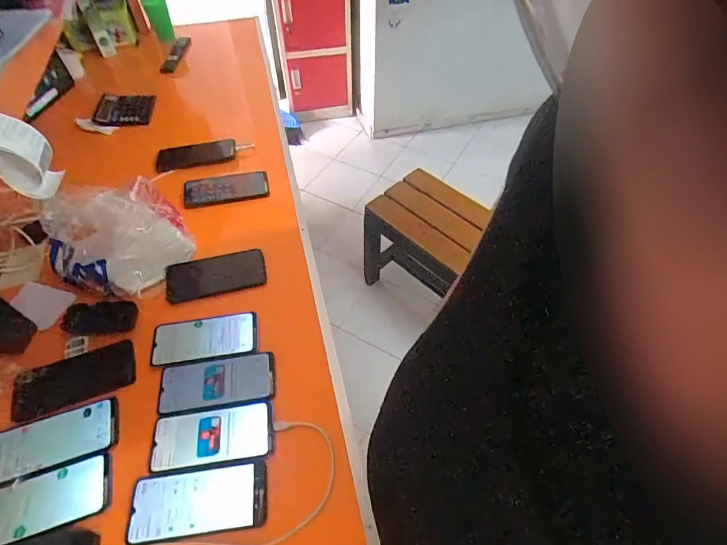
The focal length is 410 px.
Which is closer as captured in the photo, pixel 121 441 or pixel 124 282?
pixel 121 441

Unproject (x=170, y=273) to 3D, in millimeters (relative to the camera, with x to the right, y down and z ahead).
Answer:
(-339, 2, 725)

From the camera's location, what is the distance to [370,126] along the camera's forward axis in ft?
9.01

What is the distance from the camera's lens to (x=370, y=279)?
1789 mm

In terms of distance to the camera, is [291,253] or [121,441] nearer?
[121,441]

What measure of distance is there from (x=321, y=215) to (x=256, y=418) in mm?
1486

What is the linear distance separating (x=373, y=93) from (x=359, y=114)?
0.679 feet

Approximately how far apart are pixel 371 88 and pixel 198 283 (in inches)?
87.14

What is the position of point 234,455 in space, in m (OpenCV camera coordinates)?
(-0.174, 0.246, 0.554)

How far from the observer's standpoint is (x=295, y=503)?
0.53 m

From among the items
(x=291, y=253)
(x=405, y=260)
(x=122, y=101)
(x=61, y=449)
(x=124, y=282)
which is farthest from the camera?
(x=405, y=260)

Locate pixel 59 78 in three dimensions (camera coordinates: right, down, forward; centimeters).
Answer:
(-90.0, -57.5, 122.4)

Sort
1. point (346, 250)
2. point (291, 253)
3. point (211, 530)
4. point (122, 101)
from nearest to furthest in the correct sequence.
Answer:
point (211, 530) → point (291, 253) → point (122, 101) → point (346, 250)

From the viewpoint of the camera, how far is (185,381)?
2.020 feet

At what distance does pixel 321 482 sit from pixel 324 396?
0.60m

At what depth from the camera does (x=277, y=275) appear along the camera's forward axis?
98.6 cm

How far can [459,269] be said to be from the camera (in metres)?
1.35

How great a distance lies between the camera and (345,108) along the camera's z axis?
2673mm

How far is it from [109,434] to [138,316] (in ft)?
0.64

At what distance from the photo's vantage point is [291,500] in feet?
1.73

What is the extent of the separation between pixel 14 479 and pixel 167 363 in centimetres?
22.0

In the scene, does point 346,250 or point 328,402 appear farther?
point 346,250

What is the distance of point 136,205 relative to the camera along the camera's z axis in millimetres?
685
